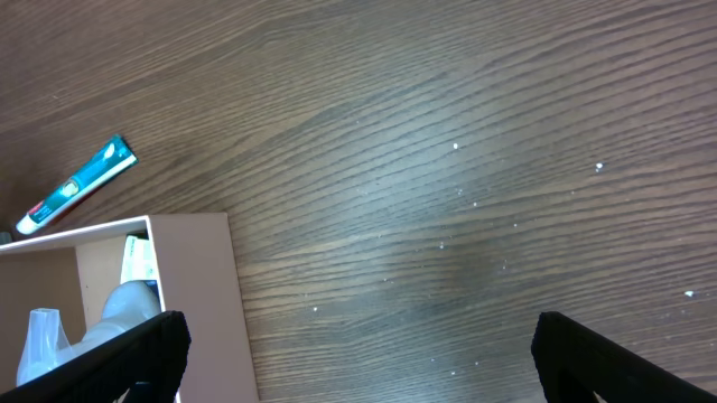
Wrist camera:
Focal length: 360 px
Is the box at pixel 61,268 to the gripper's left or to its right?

left

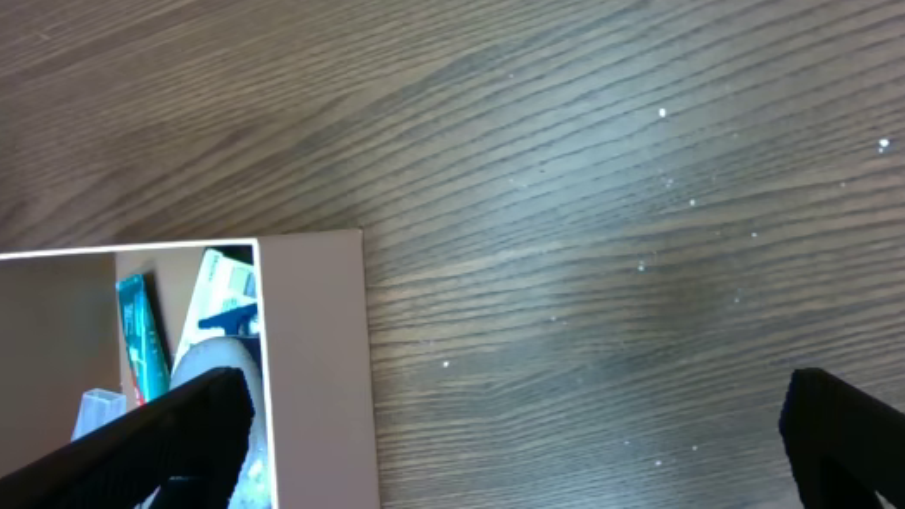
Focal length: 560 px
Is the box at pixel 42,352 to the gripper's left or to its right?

left

